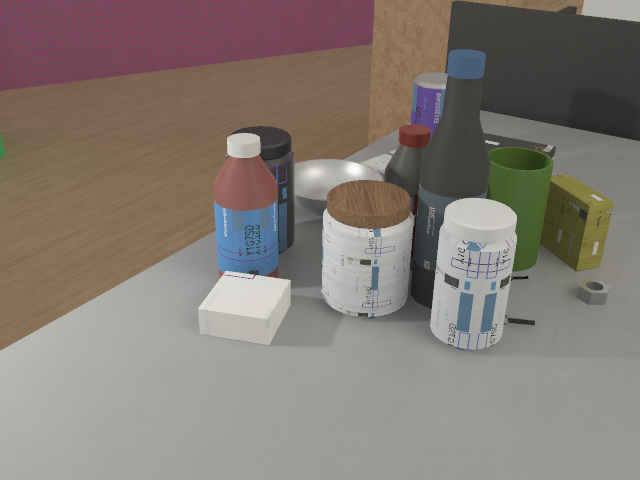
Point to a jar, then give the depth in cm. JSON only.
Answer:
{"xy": [366, 248], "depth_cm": 61.8}

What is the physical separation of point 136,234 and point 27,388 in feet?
6.258

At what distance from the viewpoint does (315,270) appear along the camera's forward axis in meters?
0.734

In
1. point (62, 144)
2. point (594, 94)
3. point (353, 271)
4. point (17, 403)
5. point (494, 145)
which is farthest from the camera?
point (62, 144)

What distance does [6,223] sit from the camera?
2.488 m

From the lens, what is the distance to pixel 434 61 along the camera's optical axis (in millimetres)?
2594

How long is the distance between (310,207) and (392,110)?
2030mm

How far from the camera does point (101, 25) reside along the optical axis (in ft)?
13.145

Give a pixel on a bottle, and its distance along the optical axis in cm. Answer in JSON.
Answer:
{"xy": [246, 211], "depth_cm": 65.7}

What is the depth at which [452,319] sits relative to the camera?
602mm

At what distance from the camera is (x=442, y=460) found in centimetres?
50.4

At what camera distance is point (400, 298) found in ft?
2.159

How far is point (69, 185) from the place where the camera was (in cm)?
278.1

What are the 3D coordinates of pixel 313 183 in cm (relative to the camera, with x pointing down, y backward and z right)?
(-7.1, -90.3, -0.8)

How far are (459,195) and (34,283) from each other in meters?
1.815

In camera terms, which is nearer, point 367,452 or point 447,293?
point 367,452

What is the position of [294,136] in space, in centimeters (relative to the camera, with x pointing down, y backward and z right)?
(-47.4, -330.4, -11.7)

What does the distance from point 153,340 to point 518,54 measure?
80.3cm

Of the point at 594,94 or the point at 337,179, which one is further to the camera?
the point at 594,94
